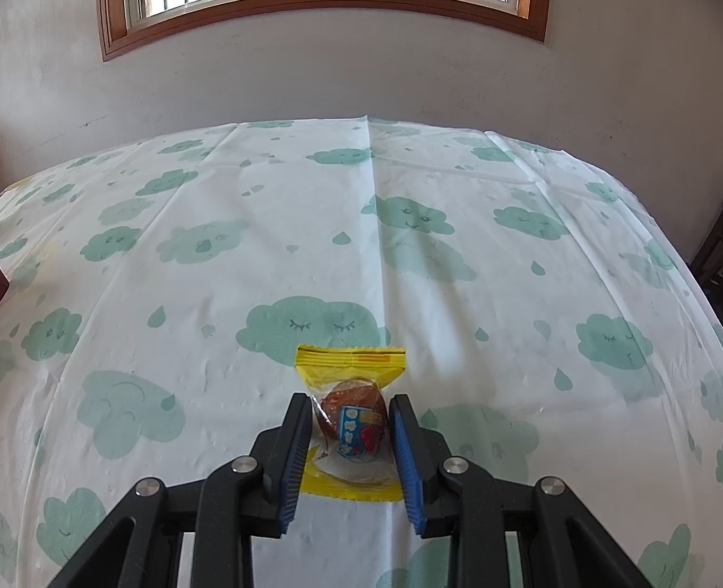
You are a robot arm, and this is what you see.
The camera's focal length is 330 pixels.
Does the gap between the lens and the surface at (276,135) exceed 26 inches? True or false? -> False
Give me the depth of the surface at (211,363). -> 13.8 centimetres
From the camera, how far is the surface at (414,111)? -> 94.3 centimetres
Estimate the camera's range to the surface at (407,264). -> 19.1 centimetres
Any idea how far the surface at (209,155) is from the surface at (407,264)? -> 27.0 centimetres
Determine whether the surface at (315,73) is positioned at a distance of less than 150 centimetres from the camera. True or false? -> True
